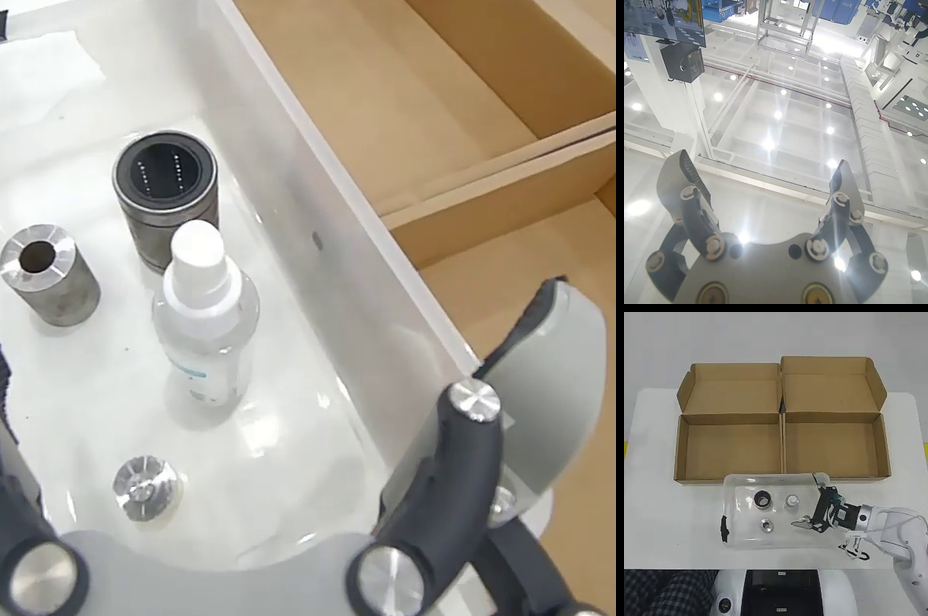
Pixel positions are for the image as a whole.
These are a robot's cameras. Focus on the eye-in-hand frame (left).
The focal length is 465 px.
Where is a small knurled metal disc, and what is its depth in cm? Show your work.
Pixel: (148, 488)
Endpoints: (125, 462), (166, 512)
Size in the image = √((166 - 125)² + (512 - 462)²) = 65 px
True size ≈ 2.6 cm
Distance from the camera = focal length × true size / size in the image = 465 × 2.6 / 65 = 18.6 cm
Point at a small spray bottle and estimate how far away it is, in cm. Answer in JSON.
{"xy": [205, 324], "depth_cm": 14.8}
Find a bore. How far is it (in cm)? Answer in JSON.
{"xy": [39, 256], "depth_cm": 22.9}
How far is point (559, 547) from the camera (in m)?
0.206
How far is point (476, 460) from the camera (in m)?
0.074
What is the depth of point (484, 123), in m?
0.325
